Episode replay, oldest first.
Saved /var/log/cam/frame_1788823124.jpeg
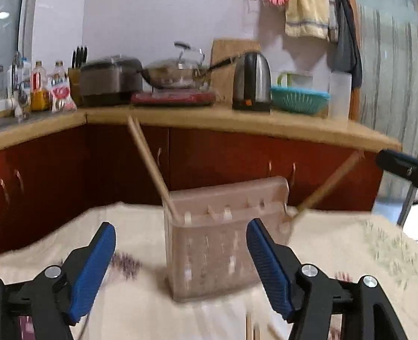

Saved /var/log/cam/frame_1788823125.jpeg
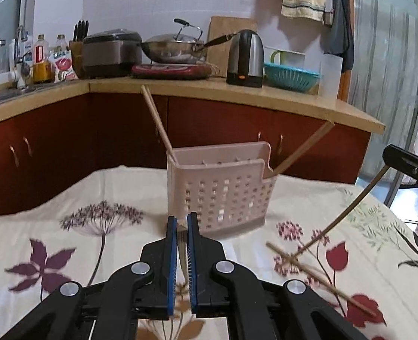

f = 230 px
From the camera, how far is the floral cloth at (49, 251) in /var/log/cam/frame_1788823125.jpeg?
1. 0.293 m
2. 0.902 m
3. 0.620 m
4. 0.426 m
1
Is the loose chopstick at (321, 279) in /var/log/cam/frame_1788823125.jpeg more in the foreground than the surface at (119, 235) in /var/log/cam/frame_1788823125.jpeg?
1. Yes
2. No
1
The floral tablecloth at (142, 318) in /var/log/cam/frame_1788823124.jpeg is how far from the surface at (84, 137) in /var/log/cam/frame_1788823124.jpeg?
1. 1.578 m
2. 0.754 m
2
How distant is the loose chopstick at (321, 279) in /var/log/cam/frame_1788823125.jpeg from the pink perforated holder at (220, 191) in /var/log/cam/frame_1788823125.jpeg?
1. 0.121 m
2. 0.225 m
2
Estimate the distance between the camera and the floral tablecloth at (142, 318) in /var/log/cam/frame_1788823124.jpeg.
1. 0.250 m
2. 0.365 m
1
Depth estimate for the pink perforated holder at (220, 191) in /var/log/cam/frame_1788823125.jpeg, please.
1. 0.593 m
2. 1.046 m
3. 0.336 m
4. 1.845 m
3
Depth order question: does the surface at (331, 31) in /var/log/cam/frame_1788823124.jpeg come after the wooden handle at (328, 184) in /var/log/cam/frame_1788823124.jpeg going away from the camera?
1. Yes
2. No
1
